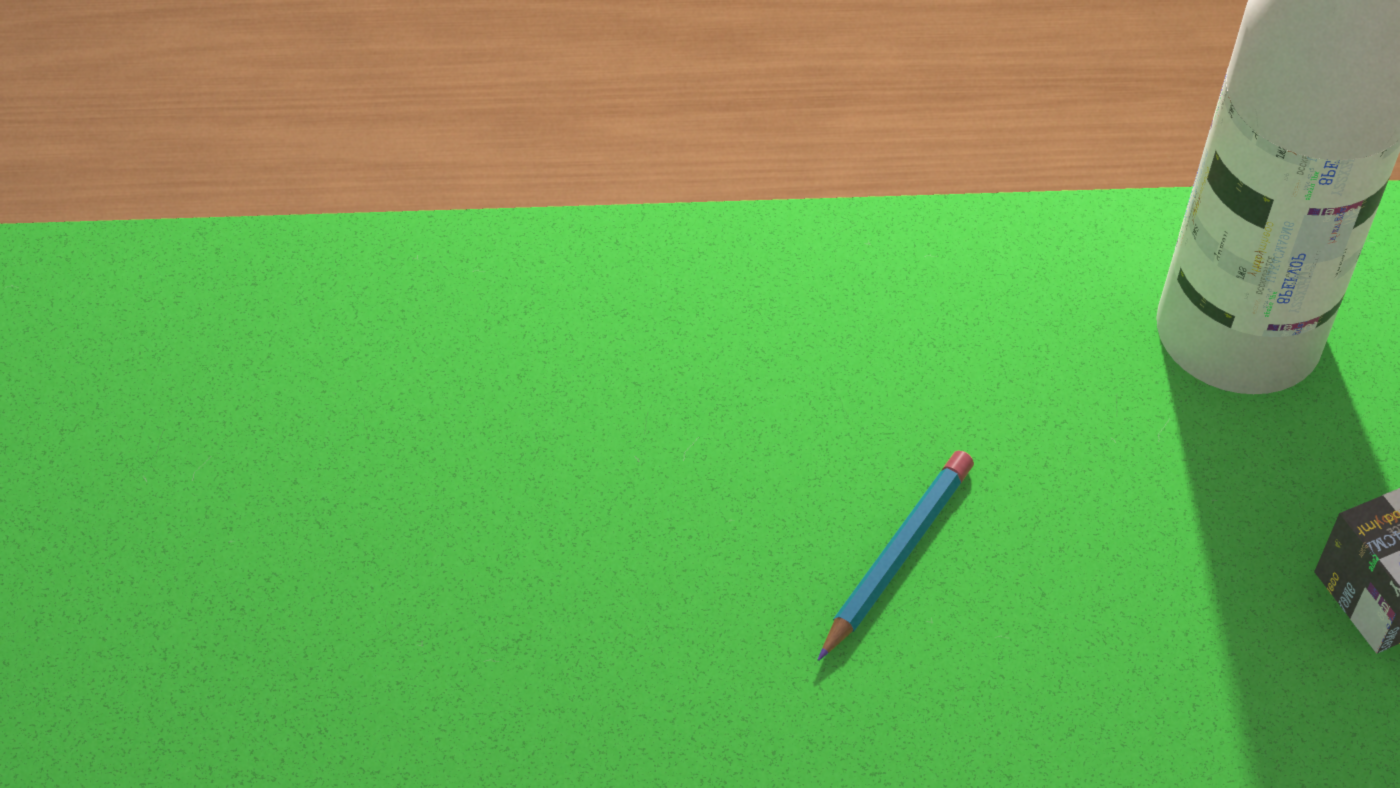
Taking the pencil near (898, 550) as the closer one, how much farther is pixel (521, 47)? In mm, please. Answer in JSON.
Answer:
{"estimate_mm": 1088}
Taking pixel (1351, 248) as the closer one, how much farther is pixel (1166, 171)? In mm, please. Answer in JSON.
Answer:
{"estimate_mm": 1020}
Taking pixel (1221, 101) as the closer one, how much farther is pixel (1396, 176)? In mm, please. Answer in JSON.
Answer:
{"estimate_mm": 1049}
Could you estimate how far pixel (1375, 178) is from the camera? In mm, please. Answer in JSON.
Answer:
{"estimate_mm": 977}
Based on this photo, what's the distance between pixel (1166, 171) and the pencil near (898, 550)? In mm, please. Answer in JSON.
Answer:
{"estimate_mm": 1103}
What's the distance to pixel (1332, 303) from the camera position? In mm, please. Answer in JSON.
Answer:
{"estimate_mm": 1041}
